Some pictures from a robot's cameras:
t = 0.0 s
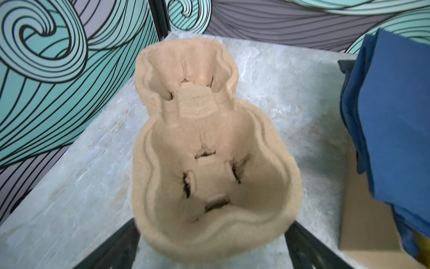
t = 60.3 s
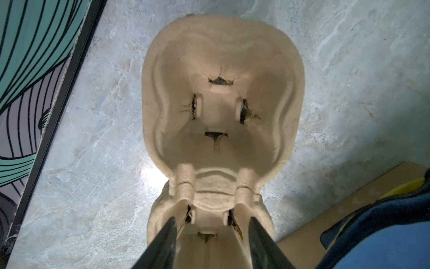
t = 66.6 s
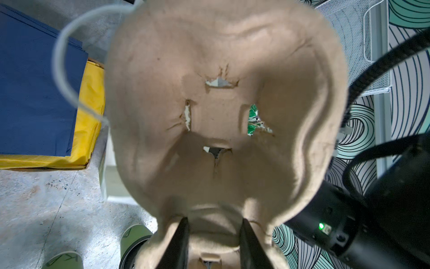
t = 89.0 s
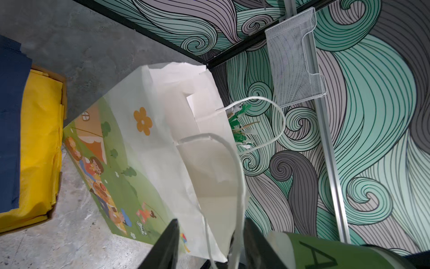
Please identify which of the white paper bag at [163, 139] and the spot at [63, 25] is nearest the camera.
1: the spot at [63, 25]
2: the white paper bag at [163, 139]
2

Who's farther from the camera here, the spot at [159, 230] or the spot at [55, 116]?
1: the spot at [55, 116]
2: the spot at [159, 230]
1

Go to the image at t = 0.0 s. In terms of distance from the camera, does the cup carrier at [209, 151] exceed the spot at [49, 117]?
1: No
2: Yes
1

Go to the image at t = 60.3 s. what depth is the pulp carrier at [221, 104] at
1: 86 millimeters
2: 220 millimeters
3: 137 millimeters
3

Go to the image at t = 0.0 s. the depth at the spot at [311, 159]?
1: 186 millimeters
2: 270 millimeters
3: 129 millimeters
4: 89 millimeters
1

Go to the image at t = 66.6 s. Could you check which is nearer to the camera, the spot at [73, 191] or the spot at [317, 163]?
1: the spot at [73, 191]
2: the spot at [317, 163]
2

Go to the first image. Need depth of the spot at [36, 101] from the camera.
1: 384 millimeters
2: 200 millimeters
2

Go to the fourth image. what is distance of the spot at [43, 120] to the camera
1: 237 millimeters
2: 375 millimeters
1

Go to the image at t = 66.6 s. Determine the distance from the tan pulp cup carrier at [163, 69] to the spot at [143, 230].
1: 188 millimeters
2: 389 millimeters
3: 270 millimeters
2

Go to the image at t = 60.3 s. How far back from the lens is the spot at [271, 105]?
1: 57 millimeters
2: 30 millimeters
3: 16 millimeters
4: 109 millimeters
4

